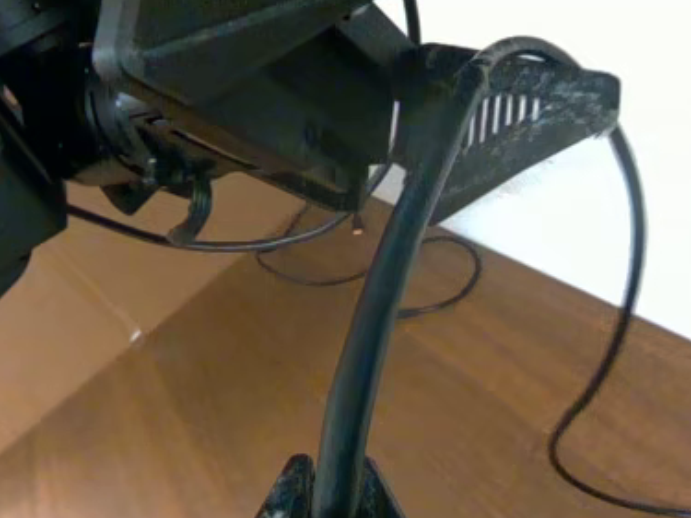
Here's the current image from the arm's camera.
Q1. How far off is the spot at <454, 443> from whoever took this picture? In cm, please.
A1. 56.8

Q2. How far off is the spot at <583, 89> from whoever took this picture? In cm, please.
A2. 18.2

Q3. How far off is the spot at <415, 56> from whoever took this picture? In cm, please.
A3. 22.2

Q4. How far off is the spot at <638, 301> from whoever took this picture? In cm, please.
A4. 57.2

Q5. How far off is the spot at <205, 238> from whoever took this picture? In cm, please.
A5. 97.5

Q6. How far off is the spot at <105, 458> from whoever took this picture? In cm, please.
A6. 78.5

